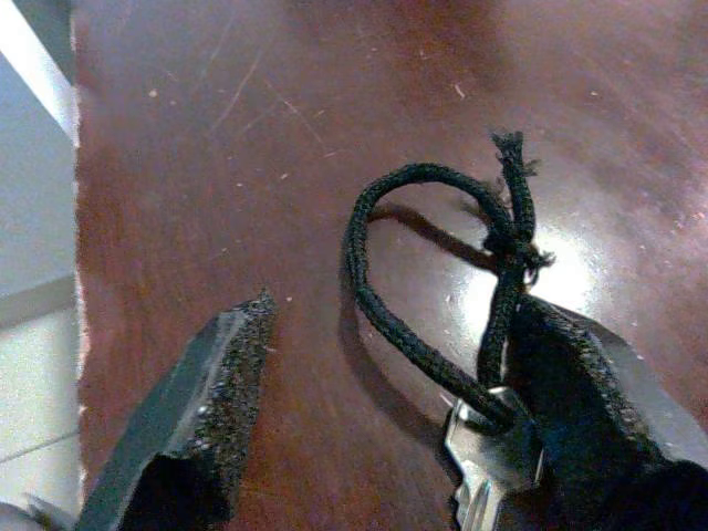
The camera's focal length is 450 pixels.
how far the surface at (600, 31) from the key at (492, 469) 156 mm
the key at (492, 469) further than 40 mm from cam
Reply YES or NO. YES
distance camera the surface at (248, 321) 88 mm
How far away from the viewer does the surface at (470, 440) sit? 93 mm
